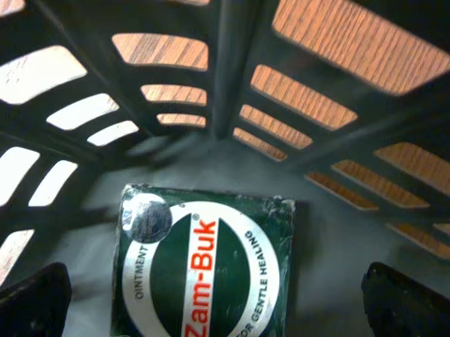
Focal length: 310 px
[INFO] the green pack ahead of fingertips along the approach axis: 1.2 cm
